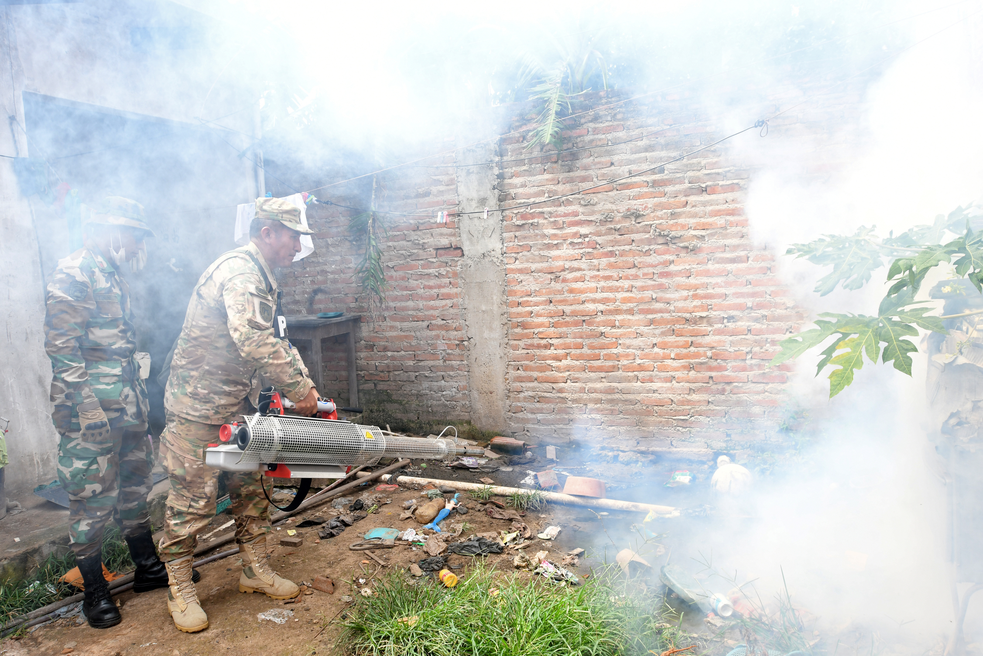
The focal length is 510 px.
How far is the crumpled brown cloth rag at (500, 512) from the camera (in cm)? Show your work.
Endpoints: (485, 509), (521, 519)
True size ≈ 30.3 cm
Apparent size = √((521 - 485)² + (519 - 509)²) = 37 px
Distance = focal length · true size / apparent size = 510 · 30.3 / 37 = 417.6 cm
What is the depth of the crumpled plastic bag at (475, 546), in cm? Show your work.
Endpoints: (447, 550), (503, 546)
True size ≈ 40.0 cm
Apparent size = √((503 - 447)² + (550 - 546)²) = 56 px
Distance = focal length · true size / apparent size = 510 · 40.0 / 56 = 364.3 cm
